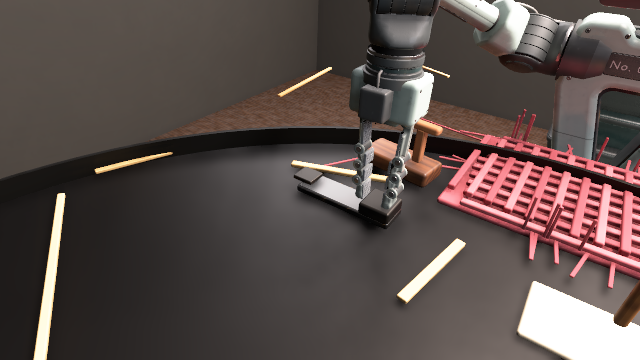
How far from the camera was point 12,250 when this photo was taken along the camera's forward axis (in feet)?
1.609

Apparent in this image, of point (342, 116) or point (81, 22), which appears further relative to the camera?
point (342, 116)

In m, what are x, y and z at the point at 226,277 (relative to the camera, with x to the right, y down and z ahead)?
(-0.112, 0.117, 0.466)

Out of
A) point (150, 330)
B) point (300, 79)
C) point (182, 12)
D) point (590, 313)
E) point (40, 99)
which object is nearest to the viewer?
point (150, 330)

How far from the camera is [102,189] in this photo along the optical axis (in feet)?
1.983

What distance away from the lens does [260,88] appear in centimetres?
292.9

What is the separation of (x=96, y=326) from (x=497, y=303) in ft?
1.444

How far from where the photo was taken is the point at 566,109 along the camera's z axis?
2.559ft

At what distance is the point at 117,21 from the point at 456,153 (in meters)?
1.858

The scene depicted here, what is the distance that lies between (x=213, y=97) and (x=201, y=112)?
13.2cm

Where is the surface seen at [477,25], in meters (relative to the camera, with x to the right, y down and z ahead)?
(0.307, -0.301, 0.758)

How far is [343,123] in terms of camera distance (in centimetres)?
256.1

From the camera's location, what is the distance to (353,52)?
10.390 feet

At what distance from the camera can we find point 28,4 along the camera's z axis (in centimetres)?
158.6

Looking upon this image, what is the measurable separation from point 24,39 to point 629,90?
6.737ft

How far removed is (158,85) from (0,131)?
780mm

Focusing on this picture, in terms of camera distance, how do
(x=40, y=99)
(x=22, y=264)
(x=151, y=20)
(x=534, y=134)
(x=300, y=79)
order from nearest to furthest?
1. (x=22, y=264)
2. (x=40, y=99)
3. (x=151, y=20)
4. (x=534, y=134)
5. (x=300, y=79)

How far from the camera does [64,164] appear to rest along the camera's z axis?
1.984 feet

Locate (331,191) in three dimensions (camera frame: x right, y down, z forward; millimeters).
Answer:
(18, 18, 601)

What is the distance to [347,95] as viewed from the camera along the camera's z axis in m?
2.973

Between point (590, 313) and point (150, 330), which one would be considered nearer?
point (150, 330)

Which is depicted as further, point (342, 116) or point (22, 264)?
point (342, 116)

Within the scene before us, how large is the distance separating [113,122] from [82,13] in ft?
1.775
